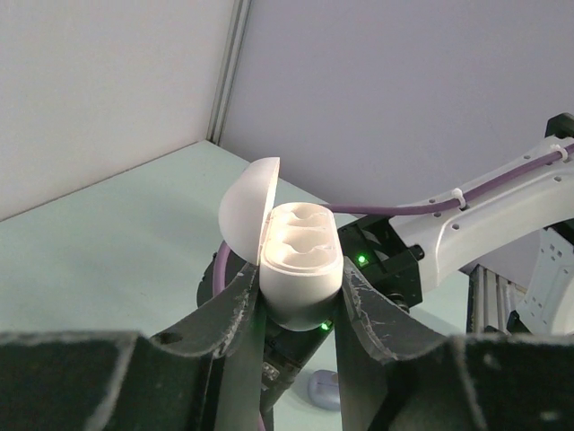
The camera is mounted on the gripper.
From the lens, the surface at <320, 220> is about 0.12m away.
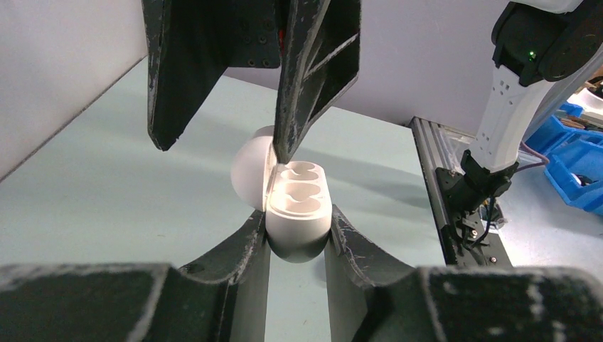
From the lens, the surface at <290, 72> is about 0.12m away.
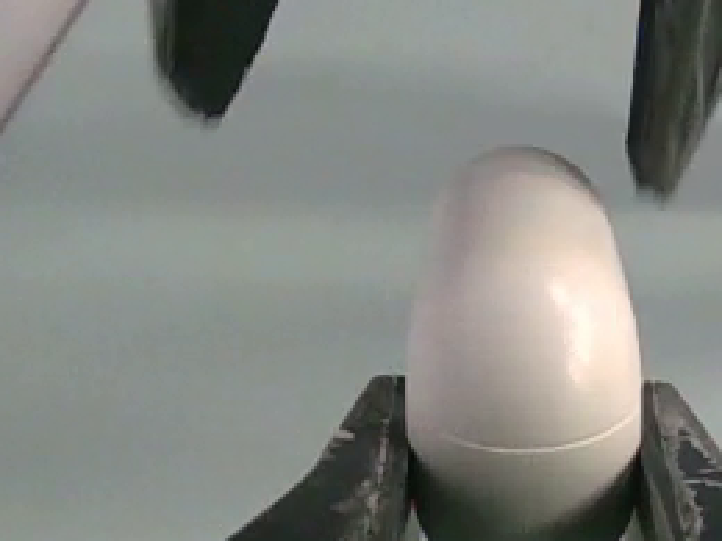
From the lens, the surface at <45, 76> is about 0.75m away.
